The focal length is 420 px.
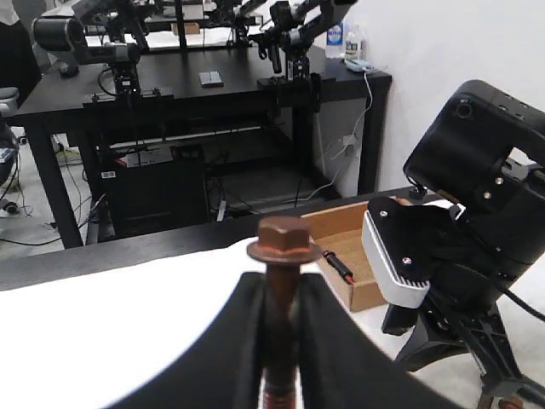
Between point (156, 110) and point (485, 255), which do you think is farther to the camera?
point (156, 110)

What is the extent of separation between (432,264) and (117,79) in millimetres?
1144

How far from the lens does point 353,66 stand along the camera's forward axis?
1.539m

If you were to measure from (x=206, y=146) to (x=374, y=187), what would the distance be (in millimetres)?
1275

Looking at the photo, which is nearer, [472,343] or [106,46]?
[472,343]

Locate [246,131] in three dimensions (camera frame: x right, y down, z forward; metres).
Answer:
(-0.185, -0.375, 2.878)

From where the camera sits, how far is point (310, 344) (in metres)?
0.090

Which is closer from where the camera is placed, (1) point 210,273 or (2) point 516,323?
(2) point 516,323

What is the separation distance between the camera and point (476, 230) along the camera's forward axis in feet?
0.891

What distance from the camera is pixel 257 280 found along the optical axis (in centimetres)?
10.9

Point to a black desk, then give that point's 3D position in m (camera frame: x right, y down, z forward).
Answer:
(171, 89), at (-0.324, -0.307, 1.341)

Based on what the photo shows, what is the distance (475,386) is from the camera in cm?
38.2

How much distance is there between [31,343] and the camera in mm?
444

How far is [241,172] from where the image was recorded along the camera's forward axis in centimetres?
237.6

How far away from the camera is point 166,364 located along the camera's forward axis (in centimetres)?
41.4

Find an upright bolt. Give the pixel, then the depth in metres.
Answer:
[285, 239], 0.104 metres

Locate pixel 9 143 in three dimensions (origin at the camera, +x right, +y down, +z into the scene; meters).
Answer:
(-1.083, -0.176, 1.743)

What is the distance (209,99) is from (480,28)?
76.7cm

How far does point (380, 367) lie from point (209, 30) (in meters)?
2.407
